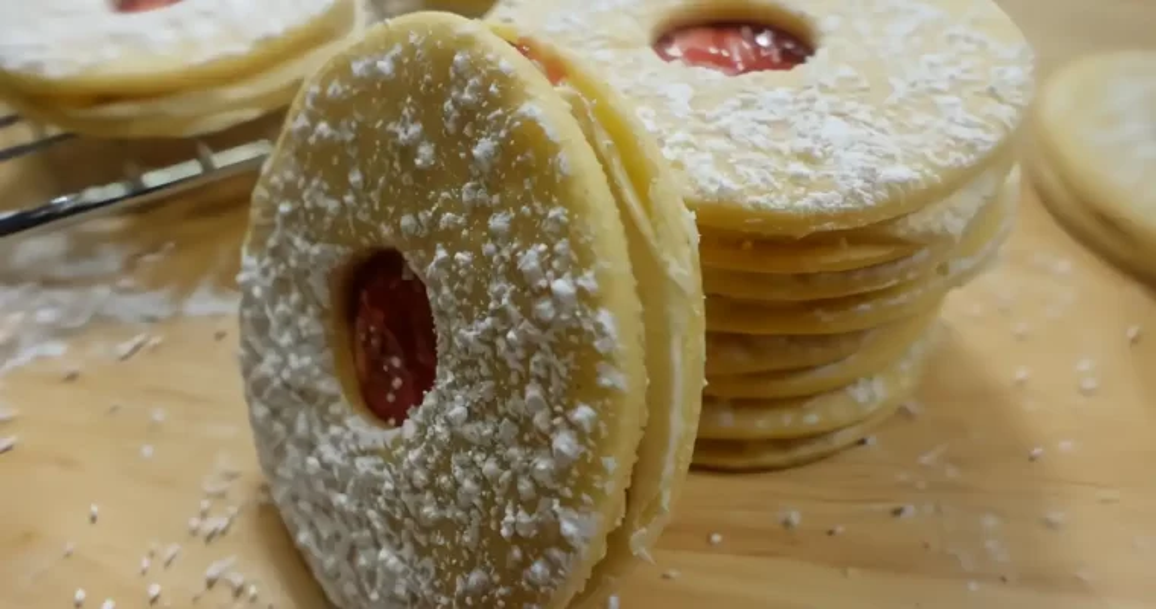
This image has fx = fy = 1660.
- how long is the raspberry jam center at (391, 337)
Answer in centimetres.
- approx. 1.9 centimeters
